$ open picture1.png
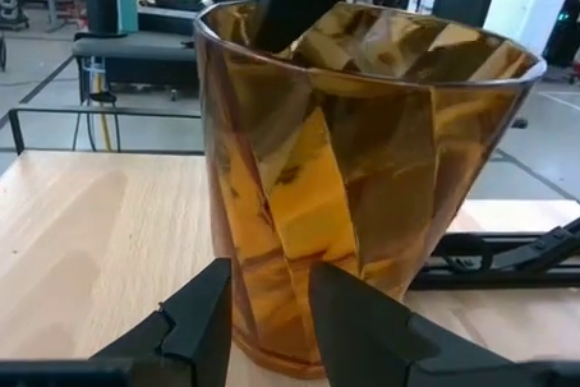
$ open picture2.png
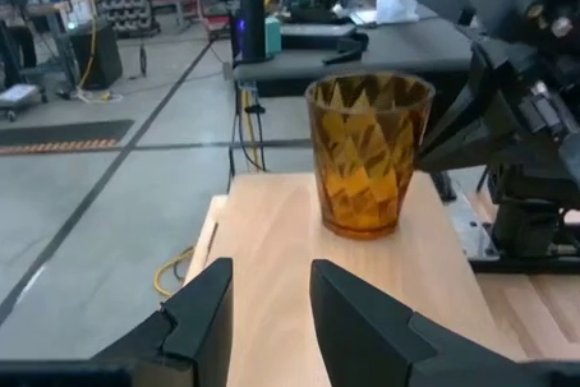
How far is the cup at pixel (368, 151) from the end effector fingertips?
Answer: 202 mm
